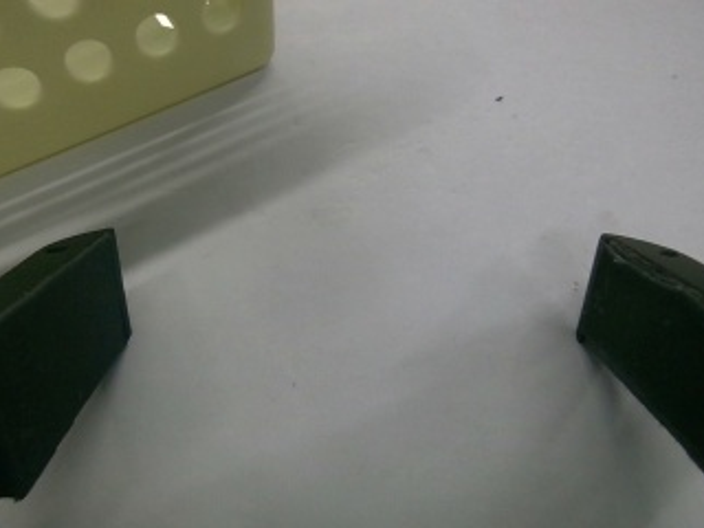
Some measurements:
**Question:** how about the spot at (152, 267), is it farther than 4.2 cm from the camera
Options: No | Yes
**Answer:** Yes

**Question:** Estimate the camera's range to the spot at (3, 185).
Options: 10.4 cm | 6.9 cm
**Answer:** 10.4 cm

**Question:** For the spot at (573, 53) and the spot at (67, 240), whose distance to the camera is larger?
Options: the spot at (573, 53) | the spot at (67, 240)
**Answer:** the spot at (573, 53)

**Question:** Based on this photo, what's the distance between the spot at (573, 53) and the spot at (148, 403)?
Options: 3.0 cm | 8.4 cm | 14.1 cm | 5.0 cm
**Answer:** 14.1 cm

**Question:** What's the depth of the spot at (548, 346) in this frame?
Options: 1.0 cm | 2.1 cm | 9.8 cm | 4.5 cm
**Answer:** 9.8 cm

